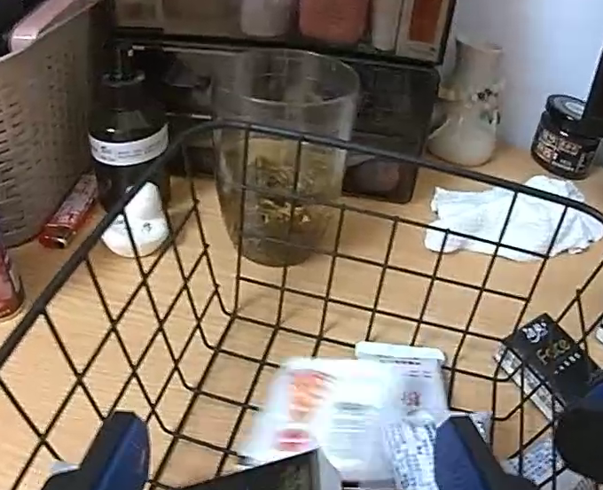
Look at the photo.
depth reading for the spot at [406, 470] = 8 inches
depth reading for the spot at [396, 434] = 9 inches
depth reading for the spot at [265, 63] = 13 inches
depth reading for the spot at [199, 3] = 13 inches
depth reading for the spot at [318, 128] = 11 inches
depth reading for the spot at [60, 175] = 14 inches
est. distance the spot at [221, 171] to the spot at [199, 3] = 5 inches
3D dist the spot at [406, 470] to the spot at [60, 175] = 12 inches
